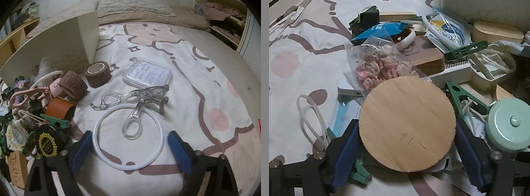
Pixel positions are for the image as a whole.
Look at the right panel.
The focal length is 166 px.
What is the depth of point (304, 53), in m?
0.192
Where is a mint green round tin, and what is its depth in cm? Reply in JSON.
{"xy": [511, 128], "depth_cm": 10.8}
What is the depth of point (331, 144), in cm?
8.3
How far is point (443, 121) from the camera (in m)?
0.105
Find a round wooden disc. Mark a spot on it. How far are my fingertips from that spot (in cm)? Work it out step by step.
Where the fingertips would meet: at (405, 123), depth: about 13.1 cm
Round wooden disc: at (407, 124), depth: about 10.3 cm
Forward = object depth - fingertip depth = 10.3 - 13.1 = -2.8 cm
Right of the fingertips: about 0.1 cm
Down from the fingertips: about -0.6 cm
Total distance = sqrt(forward^2 + right^2 + down^2) = sqrt((-2.8)^2 + 0.1^2 + (-0.6)^2) = 2.9 cm
